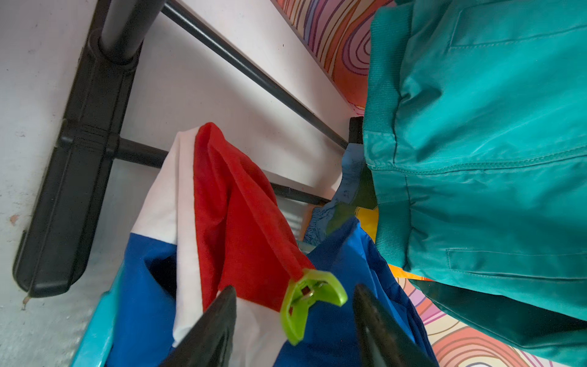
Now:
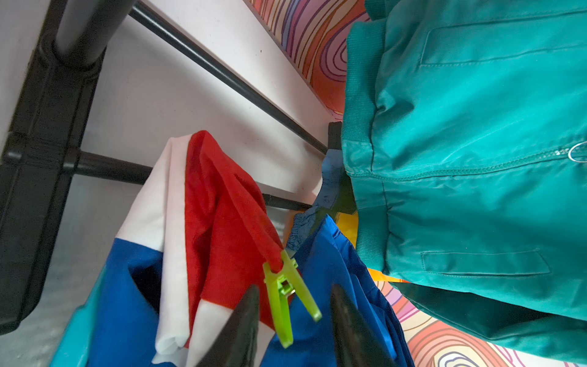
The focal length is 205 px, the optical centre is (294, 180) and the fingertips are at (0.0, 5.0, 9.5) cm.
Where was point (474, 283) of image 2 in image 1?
[506, 285]
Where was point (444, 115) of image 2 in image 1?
[476, 101]
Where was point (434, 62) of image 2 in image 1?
[466, 43]
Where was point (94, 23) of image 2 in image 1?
[133, 19]
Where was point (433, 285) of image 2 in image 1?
[458, 285]
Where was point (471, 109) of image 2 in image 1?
[507, 94]
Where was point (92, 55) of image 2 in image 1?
[130, 49]
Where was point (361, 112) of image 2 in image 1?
[384, 101]
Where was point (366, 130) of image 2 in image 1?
[389, 120]
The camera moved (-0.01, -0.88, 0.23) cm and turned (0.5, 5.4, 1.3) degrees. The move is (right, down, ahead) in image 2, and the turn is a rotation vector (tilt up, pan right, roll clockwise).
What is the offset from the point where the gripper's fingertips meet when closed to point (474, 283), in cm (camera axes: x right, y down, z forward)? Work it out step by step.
In image 1: (506, 285)
Lens distortion: small
With the camera's turn undone = (506, 285) rotated by (-0.5, -5.4, -1.3) degrees = (472, 274)
Parallax in y = 274 - 283 = -9 px, too small to triangulate
Depth ≈ 22.4 cm
Right of the camera ≈ 19.7 cm
Down from the camera ≈ 10.6 cm
From the fingertips = (right, down, depth) - fingertips = (19.7, 10.6, 22.4) - (0.0, 5.0, 9.5) = (19.7, 5.6, 12.9) cm
Between the fingers? no
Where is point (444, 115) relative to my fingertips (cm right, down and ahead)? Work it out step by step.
In image 1: (476, 101)
Lens distortion: small, but non-square pixels can throw off triangulation
Depth ≈ 18.2 cm
Right of the camera ≈ 13.3 cm
Down from the camera ≈ -5.5 cm
From the fingertips = (right, down, depth) - fingertips = (13.3, -5.5, 18.2) - (0.0, 5.0, 9.5) = (13.3, -10.5, 8.7) cm
Between the fingers? no
